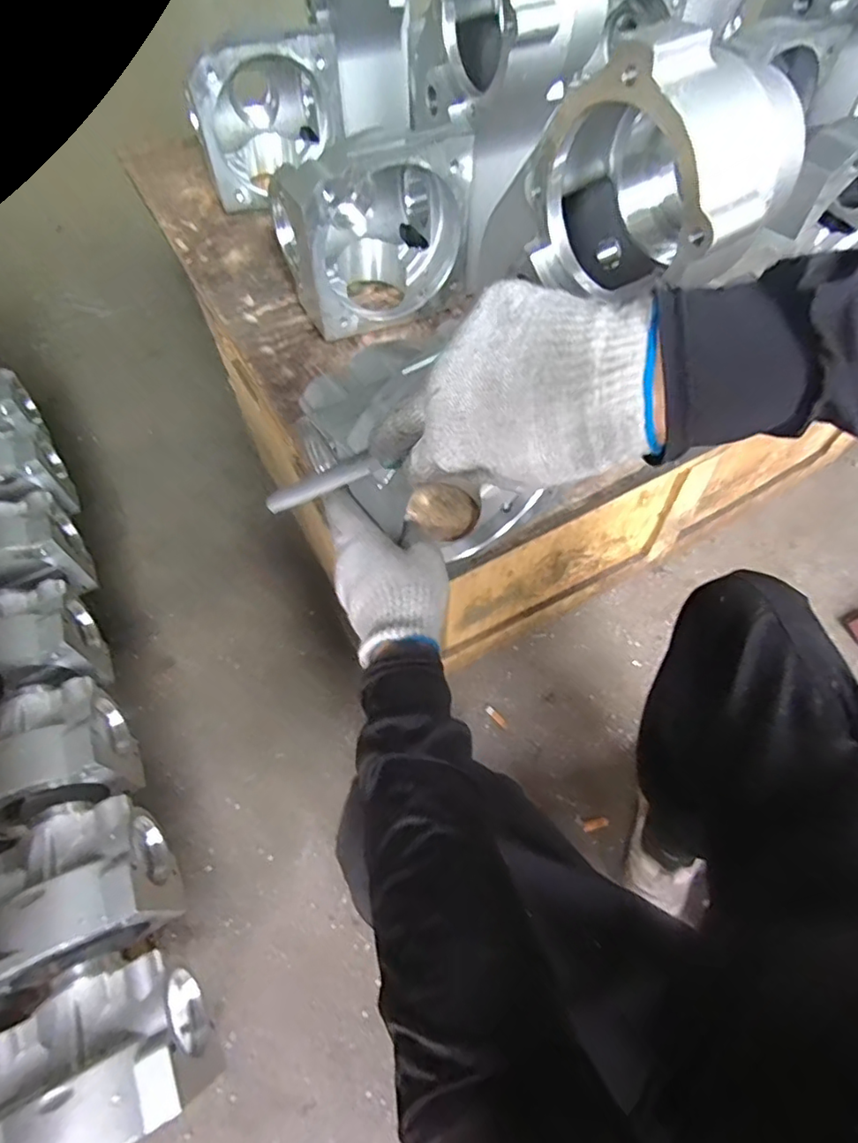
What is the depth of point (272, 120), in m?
0.713
